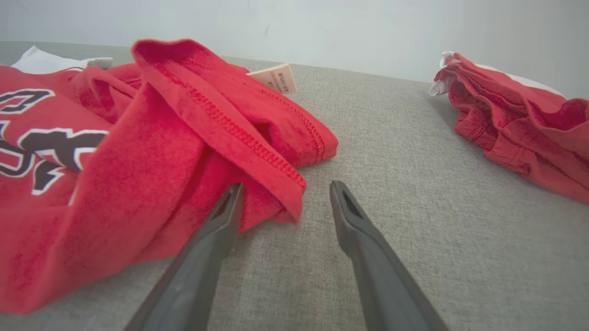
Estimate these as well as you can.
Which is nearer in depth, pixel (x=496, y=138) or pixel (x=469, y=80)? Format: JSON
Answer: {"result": "pixel (x=496, y=138)"}
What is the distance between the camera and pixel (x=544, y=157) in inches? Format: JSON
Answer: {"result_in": 5.8}
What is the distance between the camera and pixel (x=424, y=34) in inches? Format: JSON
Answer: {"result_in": 15.1}
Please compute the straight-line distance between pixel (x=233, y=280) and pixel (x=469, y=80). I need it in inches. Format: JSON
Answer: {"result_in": 9.5}
